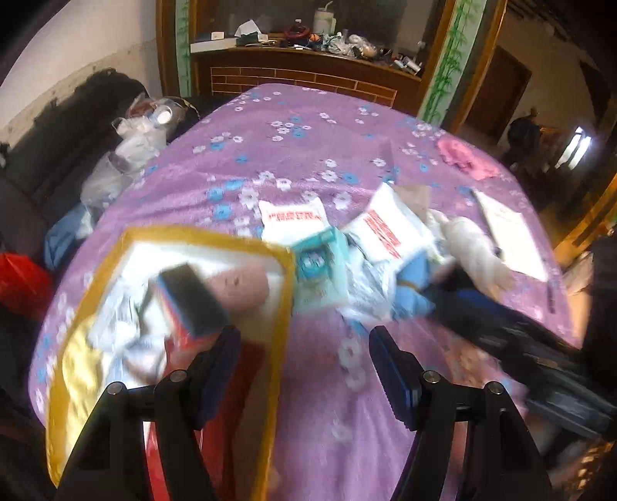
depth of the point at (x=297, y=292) Approx. 0.196 m
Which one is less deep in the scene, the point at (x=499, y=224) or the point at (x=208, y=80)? The point at (x=499, y=224)
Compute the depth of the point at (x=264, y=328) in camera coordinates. Approx. 0.187 m
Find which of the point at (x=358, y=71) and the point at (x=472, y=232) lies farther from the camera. The point at (x=358, y=71)
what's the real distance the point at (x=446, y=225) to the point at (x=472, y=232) Approx. 0.033 m
